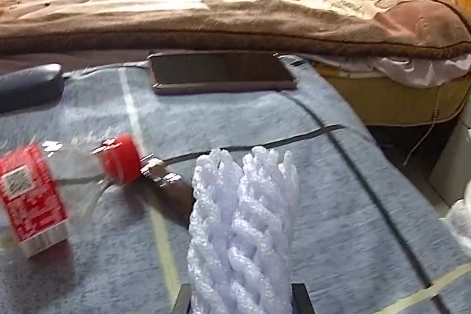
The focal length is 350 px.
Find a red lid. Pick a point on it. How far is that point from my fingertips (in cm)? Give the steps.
Where the fingertips would meet: pixel (240, 296), depth: about 13.1 cm
Red lid: pixel (120, 151), depth: about 20.9 cm
Forward = object depth - fingertip depth = 20.9 - 13.1 = 7.8 cm
Right of the fingertips: about -7.5 cm
Down from the fingertips: about -6.7 cm
Distance = sqrt(forward^2 + right^2 + down^2) = sqrt(7.8^2 + (-7.5)^2 + (-6.7)^2) = 12.7 cm
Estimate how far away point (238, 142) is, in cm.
28.4
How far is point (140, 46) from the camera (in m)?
0.601
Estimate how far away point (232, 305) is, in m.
0.100
